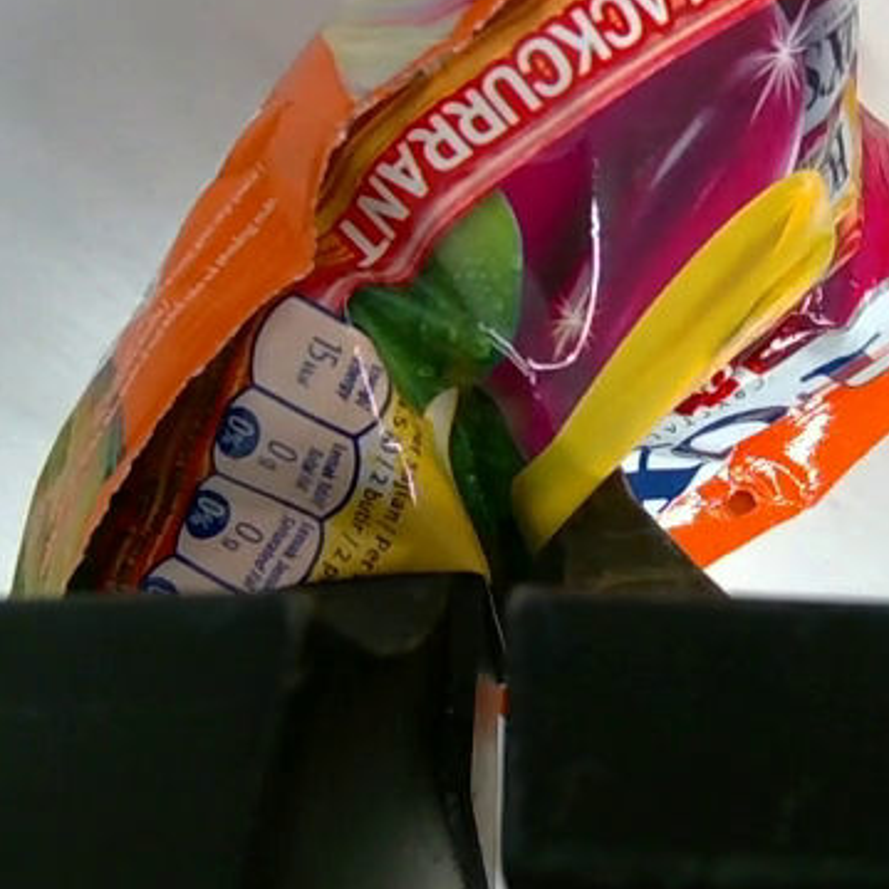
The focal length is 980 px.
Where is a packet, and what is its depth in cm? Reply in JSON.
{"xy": [550, 179], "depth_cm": 8.3}
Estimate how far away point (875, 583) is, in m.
0.327
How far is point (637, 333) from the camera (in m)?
0.088
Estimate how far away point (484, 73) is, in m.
0.081
